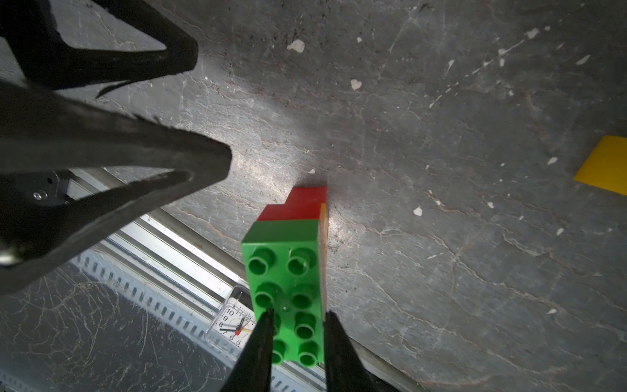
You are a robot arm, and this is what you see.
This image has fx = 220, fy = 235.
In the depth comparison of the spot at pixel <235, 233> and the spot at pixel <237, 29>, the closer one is the spot at pixel <237, 29>.
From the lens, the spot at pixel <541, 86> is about 15.1 centimeters away.
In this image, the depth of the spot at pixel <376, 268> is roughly 21.5 centimeters.
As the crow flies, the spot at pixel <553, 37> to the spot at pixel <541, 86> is 2.7 centimeters.
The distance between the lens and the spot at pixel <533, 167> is 16.8 centimeters.
